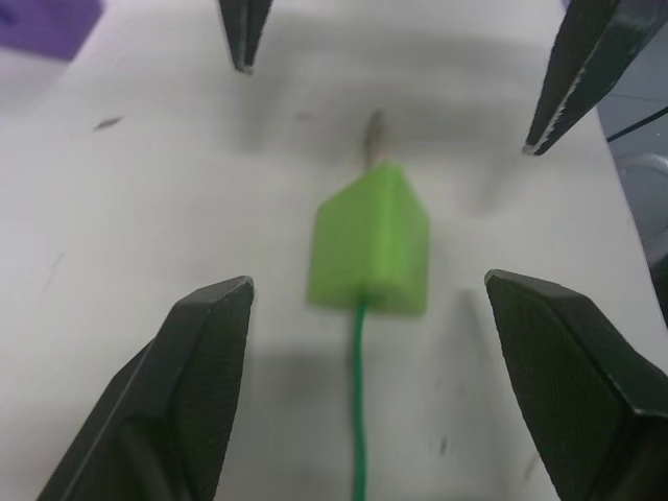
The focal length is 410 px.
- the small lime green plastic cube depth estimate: 95 millimeters
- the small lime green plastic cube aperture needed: 32 millimeters
